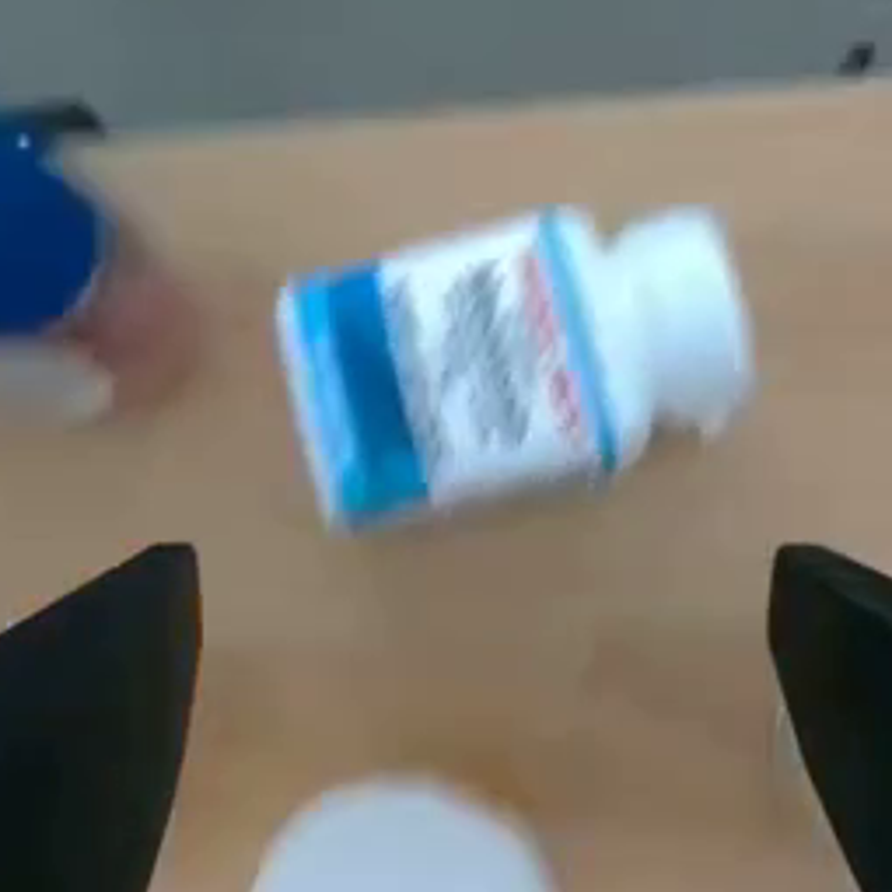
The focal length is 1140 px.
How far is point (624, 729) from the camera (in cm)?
22.6
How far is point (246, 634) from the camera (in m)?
0.241
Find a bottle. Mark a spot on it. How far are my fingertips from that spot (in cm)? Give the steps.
Where the fingertips would meet: pixel (500, 586), depth ≈ 10.9 cm
Bottle: pixel (494, 351), depth ≈ 20.6 cm
Ahead = object depth - fingertip depth = 20.6 - 10.9 = 9.7 cm
Right of the fingertips ≈ 0.9 cm
Down from the fingertips ≈ -2.6 cm
Distance = sqrt(ahead^2 + right^2 + down^2) = sqrt(9.7^2 + 0.9^2 + (-2.6)^2) = 10.1 cm
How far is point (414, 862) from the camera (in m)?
0.167
